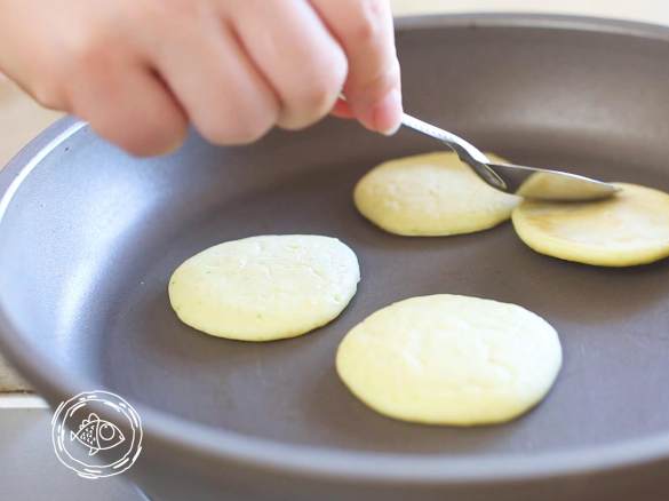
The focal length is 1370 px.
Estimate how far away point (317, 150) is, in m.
0.507
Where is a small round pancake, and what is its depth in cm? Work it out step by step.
Location: (451, 359)
Edges: (336, 362), (560, 359)
Span in pixels = √((560 - 336)² + (362 - 359)²) = 224 px
Physical span ≈ 6.2 cm
Distance from the camera = focal length · physical span / span in pixels = 1370 · 6.2 / 224 = 37.9 cm
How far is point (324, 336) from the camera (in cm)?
40.6
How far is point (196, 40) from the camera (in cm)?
31.5
